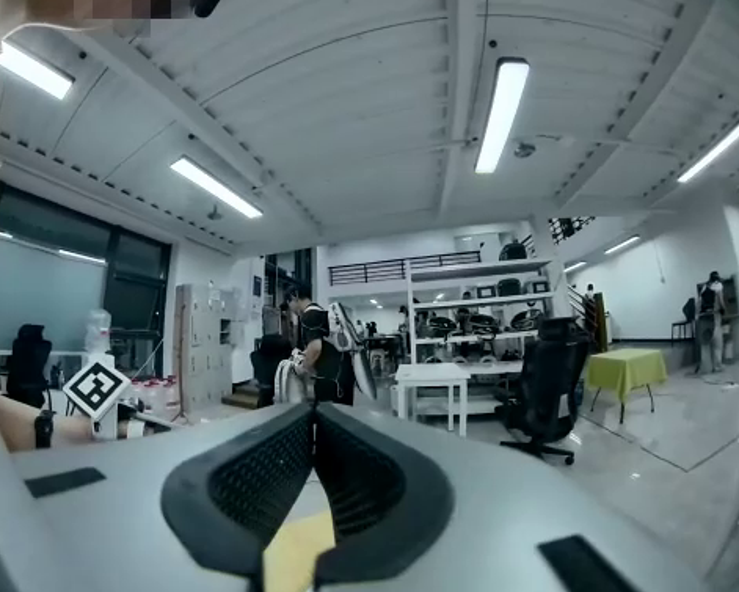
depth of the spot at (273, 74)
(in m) The spot at (273, 74) appears at a camera distance of 1.254 meters.
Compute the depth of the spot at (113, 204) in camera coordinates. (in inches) The spot at (113, 204) sits 74.9 inches from the camera.
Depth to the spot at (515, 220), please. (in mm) Looking through the camera, the spot at (515, 220) is about 3627 millimeters away.
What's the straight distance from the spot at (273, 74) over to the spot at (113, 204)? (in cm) The distance from the spot at (273, 74) to the spot at (113, 204) is 282.6 centimeters.
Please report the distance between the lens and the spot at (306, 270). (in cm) Looking through the camera, the spot at (306, 270) is about 523.5 centimeters away.
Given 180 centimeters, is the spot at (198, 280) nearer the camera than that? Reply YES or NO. NO
